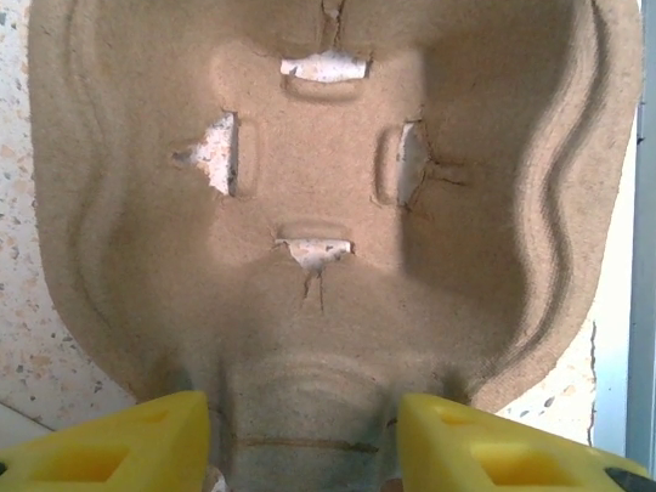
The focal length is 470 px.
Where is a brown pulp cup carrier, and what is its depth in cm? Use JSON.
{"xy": [505, 55], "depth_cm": 9.3}
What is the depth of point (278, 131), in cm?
12.3
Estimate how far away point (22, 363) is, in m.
0.14
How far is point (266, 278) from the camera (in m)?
0.12
